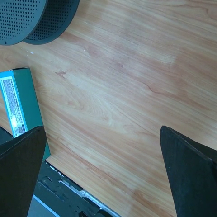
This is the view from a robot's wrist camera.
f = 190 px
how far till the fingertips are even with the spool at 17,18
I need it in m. 0.177 m
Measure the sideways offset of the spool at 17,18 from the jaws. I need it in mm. left: 111 mm
